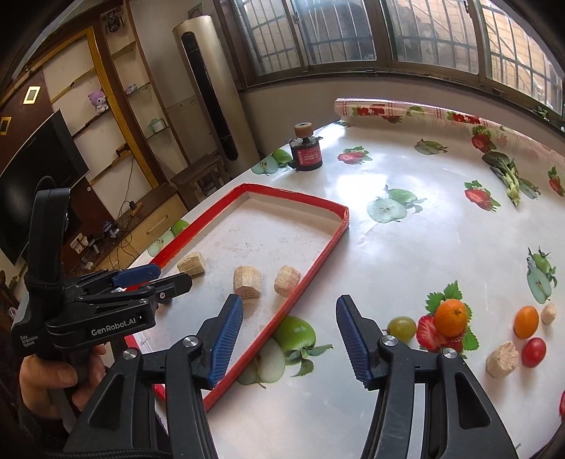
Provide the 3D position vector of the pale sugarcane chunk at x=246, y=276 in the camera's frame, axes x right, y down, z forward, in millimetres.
[-45, 36, 229]
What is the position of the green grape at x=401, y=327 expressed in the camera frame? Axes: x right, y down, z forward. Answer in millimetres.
[97, 73, 159]
